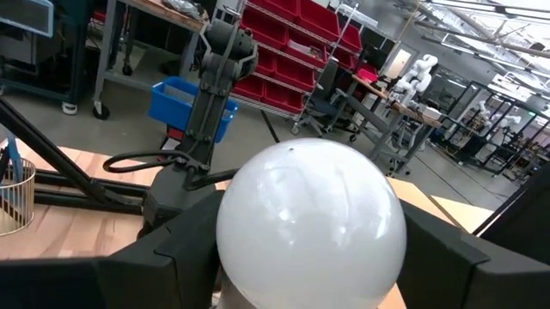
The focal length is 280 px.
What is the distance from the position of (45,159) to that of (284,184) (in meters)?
0.545

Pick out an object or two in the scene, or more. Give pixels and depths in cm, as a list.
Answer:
- bulb [308,257]: 7.0 cm

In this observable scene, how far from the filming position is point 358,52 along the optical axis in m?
3.748

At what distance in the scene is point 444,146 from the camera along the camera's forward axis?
5.835m

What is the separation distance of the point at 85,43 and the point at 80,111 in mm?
504

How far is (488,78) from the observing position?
17.634ft

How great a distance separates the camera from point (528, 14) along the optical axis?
124.05 inches

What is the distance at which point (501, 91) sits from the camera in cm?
523.8

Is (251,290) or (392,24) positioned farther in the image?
(392,24)

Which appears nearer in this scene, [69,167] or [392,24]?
[69,167]

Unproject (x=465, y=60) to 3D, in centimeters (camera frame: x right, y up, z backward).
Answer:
(368.1, 186.0, -536.3)

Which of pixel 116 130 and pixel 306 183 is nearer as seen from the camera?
pixel 306 183

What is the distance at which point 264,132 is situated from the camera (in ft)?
10.866

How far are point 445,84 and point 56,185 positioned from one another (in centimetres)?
639.9

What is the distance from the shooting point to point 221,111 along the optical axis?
0.376 metres

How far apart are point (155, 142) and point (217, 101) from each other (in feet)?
6.573

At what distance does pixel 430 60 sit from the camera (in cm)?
291.2

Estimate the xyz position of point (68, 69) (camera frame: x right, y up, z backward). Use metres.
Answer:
(-1.579, 0.652, -2.086)
